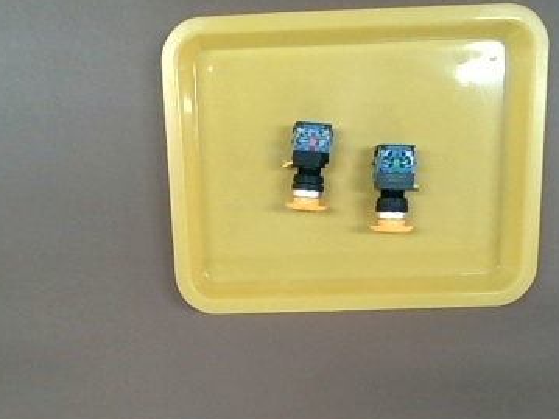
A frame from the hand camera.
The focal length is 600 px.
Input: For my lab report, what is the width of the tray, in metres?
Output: 0.33m
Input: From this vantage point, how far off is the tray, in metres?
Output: 0.59m
